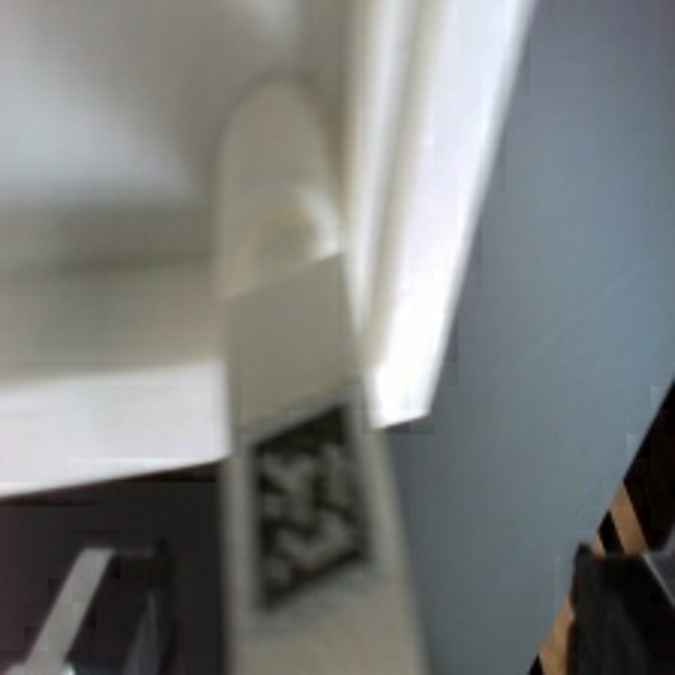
Q1. What depth would a depth sensor at the camera report for the spot at pixel 140,459?
A1. about 155 mm

Q2. Does the spot at pixel 167,357 sit beyond the 60 mm mark from the camera?
A2. yes

Q3. What's the camera depth reading for the spot at pixel 537,501?
A3. about 266 mm

Q4. Which has the larger distance to the camera, the spot at pixel 604,384 or the spot at pixel 363,188?
A4. the spot at pixel 604,384

Q5. Looking at this photo, what's the depth of the spot at pixel 408,209?
A5. about 132 mm

Q6. distance from camera to the spot at pixel 158,399?
A6. about 147 mm

Q7. Roughly how far is the spot at pixel 167,357 from the spot at pixel 158,399 in the actual scene?
A7. about 10 mm

Q8. Distance, the spot at pixel 537,501 to the spot at pixel 140,459?
A8. about 209 mm

